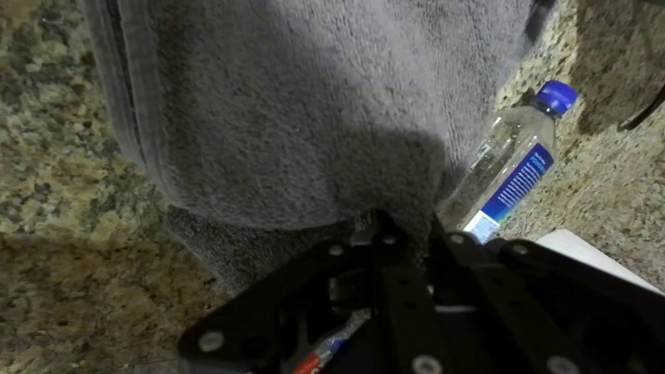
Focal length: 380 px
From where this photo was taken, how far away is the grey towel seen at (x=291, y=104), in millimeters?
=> Approximately 144 mm.
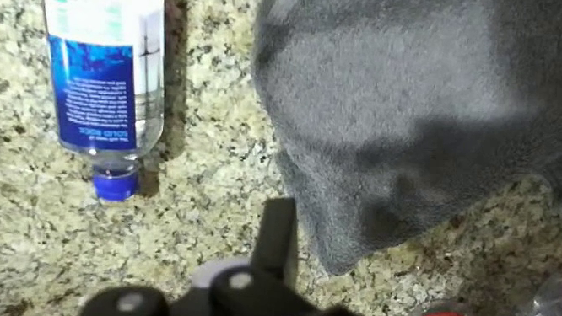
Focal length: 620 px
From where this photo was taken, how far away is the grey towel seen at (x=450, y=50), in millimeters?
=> Approximately 400 mm.
